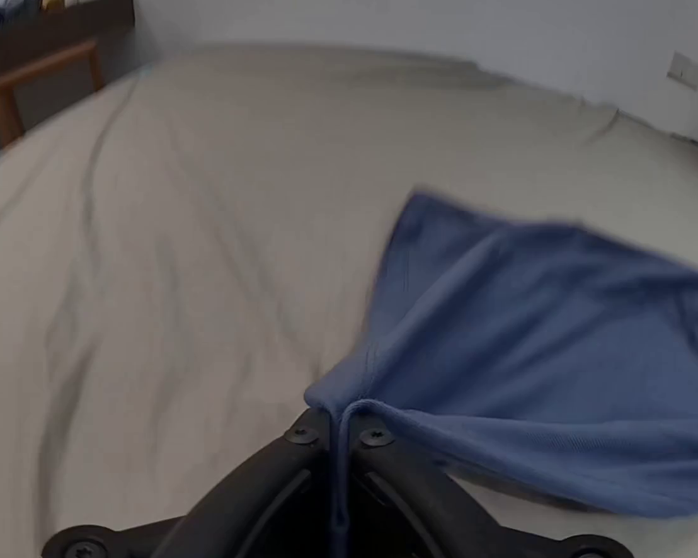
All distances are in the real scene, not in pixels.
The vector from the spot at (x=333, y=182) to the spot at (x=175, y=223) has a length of 0.19 m.
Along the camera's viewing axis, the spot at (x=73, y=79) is 0.80 m out.
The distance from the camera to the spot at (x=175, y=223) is 0.34 m.
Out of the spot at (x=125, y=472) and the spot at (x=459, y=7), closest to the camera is the spot at (x=125, y=472).
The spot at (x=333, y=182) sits 0.41 m from the camera.
